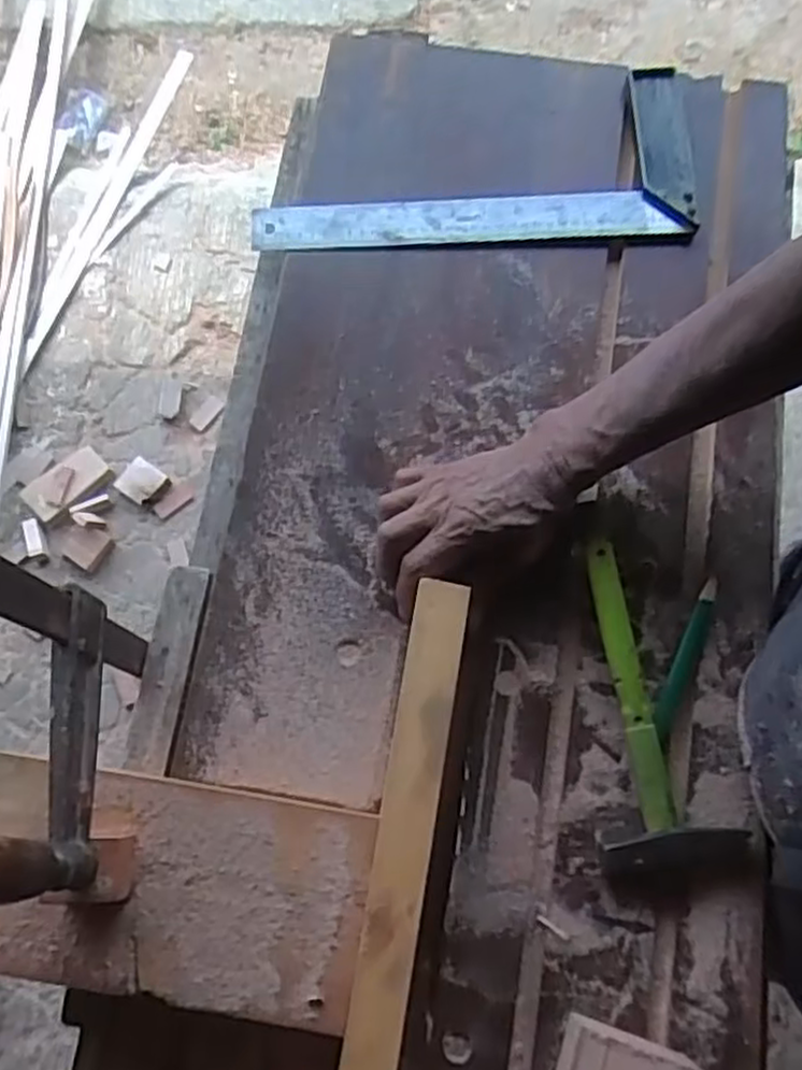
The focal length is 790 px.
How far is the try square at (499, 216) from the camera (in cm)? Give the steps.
Opposite edges: (251, 216), (694, 205)
True size across the view ~ 36.3 cm
Size in the image = sqrt((694 - 251)**2 + (216 - 205)**2) = 443 px
Depth = focal length * true size / size in the image = 790 * 36.3 / 443 = 64.7 cm
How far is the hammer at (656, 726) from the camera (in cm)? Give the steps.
Opposite edges: (604, 535), (621, 876)
True size across the view ~ 22.7 cm
Size in the image = sqrt((621 - 604)**2 + (876 - 535)**2) = 341 px
Depth = focal length * true size / size in the image = 790 * 22.7 / 341 = 52.6 cm
